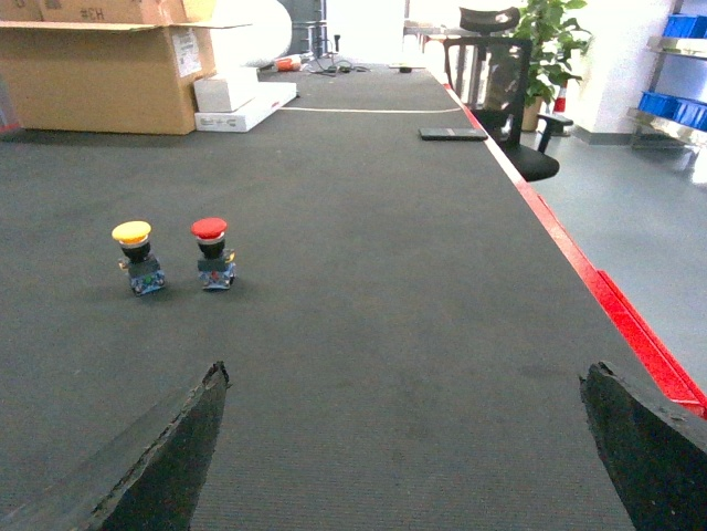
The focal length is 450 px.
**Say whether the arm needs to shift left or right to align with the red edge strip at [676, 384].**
Right.

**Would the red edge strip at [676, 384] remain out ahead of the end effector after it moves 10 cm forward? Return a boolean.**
True

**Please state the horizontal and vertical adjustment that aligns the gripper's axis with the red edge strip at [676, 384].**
27.2 cm to the right, then 21.6 cm down.

